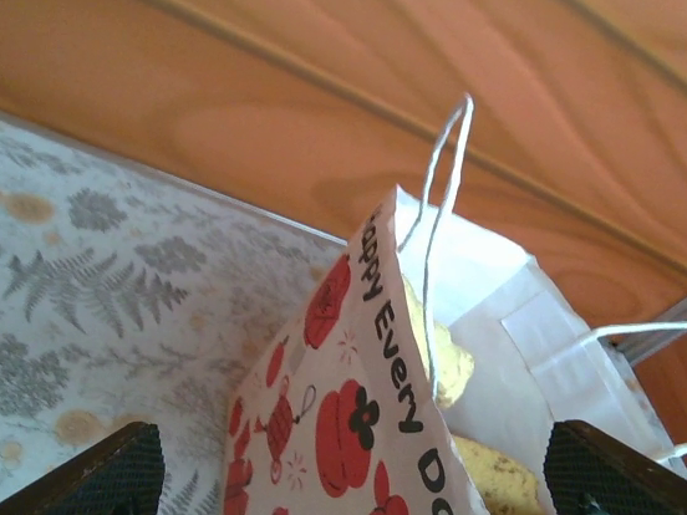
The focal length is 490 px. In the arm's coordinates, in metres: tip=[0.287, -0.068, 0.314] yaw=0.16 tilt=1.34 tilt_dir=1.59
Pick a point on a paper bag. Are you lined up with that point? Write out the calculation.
Paper bag: at (321, 440)
Going straight down, the gripper lands: below the picture
Offset right in the picture ≈ 0.059 m
Offset up in the picture ≈ 0.085 m
Picture right, in the arm's axes = (cos(yaw), sin(yaw)) = (cos(0.16), sin(0.16)) = (0.987, 0.159)
Picture up, in the arm's axes = (-sin(yaw), cos(yaw)) = (-0.159, 0.987)
Move = offset right · picture right + offset up · picture up = 0.059 · (0.987, 0.159) + 0.085 · (-0.159, 0.987) = (0.045, 0.093) m
Target = tip + move = (0.287, -0.068) + (0.045, 0.093) = (0.332, 0.025) m
Length of the move = √(0.045² + 0.093²) = 0.103 m
Lined up (within 0.02 m)? 0.103 ≥ 0.02, so no
